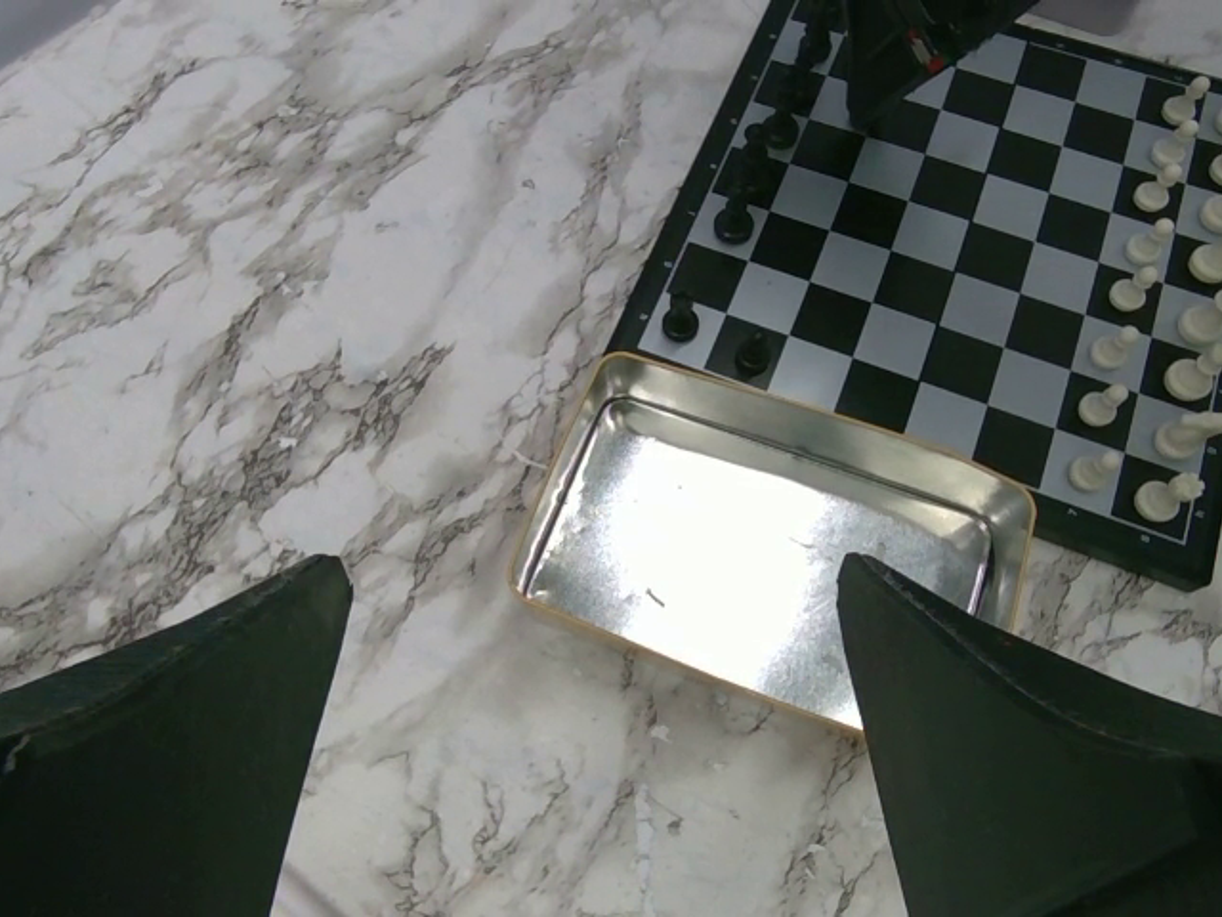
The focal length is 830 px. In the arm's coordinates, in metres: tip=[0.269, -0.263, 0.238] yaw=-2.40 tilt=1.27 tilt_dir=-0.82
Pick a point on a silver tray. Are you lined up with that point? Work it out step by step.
Silver tray: pixel (720, 488)
Spot straight below the gripper: (624, 712)
Gap right in the picture ≈ 0.045 m
Gap up in the picture ≈ 0.099 m
Picture right, in the arm's axes = (cos(yaw), sin(yaw)) = (cos(-2.40), sin(-2.40)) = (-0.737, -0.675)
Picture up, in the arm's axes = (-sin(yaw), cos(yaw)) = (0.675, -0.737)
Move = gap right · picture right + gap up · picture up = 0.045 · (-0.737, -0.675) + 0.099 · (0.675, -0.737) = (0.034, -0.103) m
New position = tip + move = (0.269, -0.263) + (0.034, -0.103) = (0.303, -0.366) m
Distance to move = √(0.034² + (-0.103)²) = 0.108 m
Lined up (within 0.02 m)? 0.108 ≥ 0.02, so no
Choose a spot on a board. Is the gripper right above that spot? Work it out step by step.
Board: pixel (923, 272)
Spot straight below the gripper: (624, 712)
Gap right in the picture ≈ 0.147 m
Gap up in the picture ≈ 0.203 m
Picture right, in the arm's axes = (cos(yaw), sin(yaw)) = (cos(-2.40), sin(-2.40)) = (-0.737, -0.675)
Picture up, in the arm's axes = (-sin(yaw), cos(yaw)) = (0.675, -0.737)
Move = gap right · picture right + gap up · picture up = 0.147 · (-0.737, -0.675) + 0.203 · (0.675, -0.737) = (0.029, -0.249) m
New position = tip + move = (0.269, -0.263) + (0.029, -0.249) = (0.298, -0.512) m
Distance to move = √(0.029² + (-0.249)²) = 0.251 m
Lined up (within 0.02 m)? 0.251 ≥ 0.02, so no
